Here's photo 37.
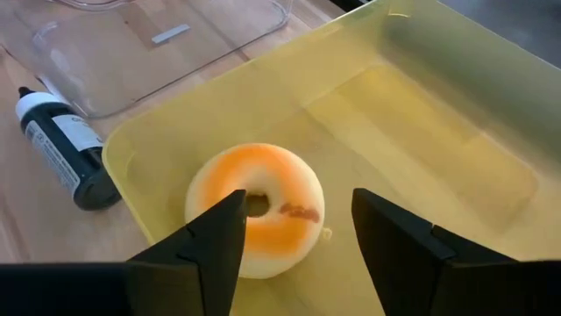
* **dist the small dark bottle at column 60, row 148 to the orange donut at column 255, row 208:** 0.125 m
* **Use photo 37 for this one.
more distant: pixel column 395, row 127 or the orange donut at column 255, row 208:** pixel column 395, row 127
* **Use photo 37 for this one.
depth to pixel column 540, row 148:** 0.222 m
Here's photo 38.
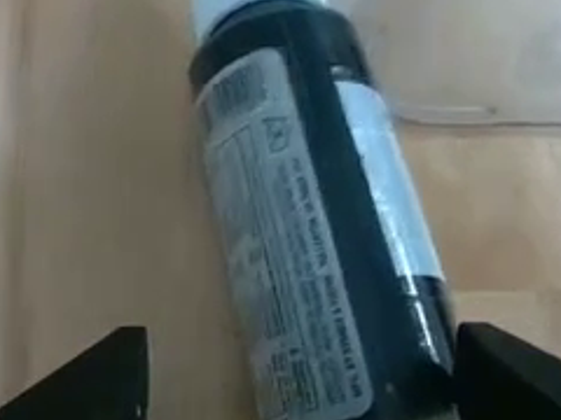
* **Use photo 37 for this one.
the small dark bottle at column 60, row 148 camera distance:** 0.172 m
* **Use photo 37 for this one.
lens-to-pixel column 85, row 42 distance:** 0.271 m
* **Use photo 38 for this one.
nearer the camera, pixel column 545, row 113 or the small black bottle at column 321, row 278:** the small black bottle at column 321, row 278
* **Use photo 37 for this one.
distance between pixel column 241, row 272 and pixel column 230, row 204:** 0.080 m
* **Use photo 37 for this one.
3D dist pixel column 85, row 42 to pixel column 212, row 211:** 0.280 m
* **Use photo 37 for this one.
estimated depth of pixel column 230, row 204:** 0.091 m
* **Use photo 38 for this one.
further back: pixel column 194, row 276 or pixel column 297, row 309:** pixel column 194, row 276
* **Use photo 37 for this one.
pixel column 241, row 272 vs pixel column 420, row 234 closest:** pixel column 420, row 234
